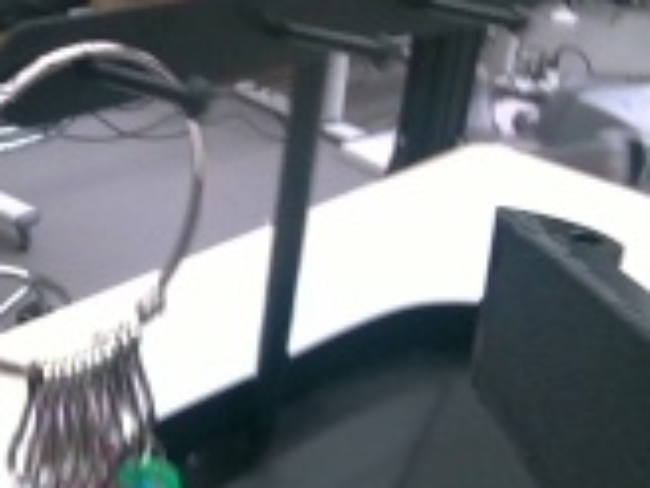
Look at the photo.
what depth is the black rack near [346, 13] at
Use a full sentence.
The black rack near [346, 13] has a depth from the camera of 27.0 centimetres.
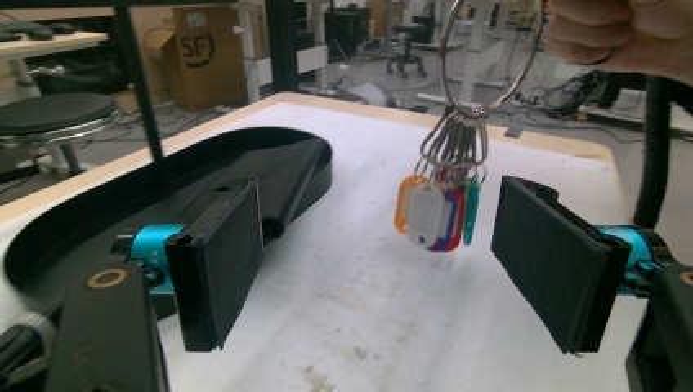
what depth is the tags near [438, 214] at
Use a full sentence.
The tags near [438, 214] has a depth from the camera of 23.2 centimetres.
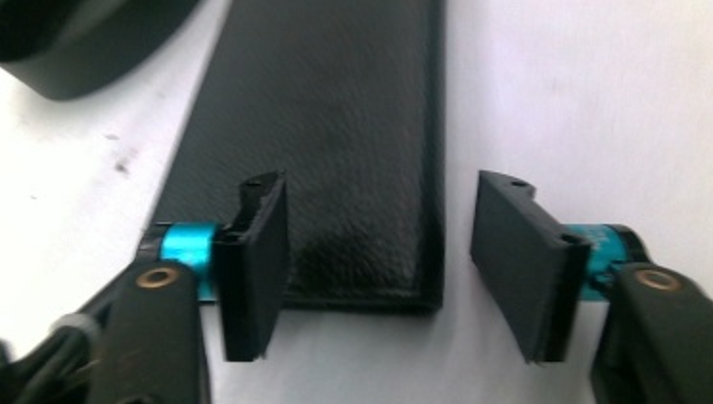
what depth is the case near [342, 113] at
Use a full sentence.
The case near [342, 113] has a depth from the camera of 13.6 centimetres.
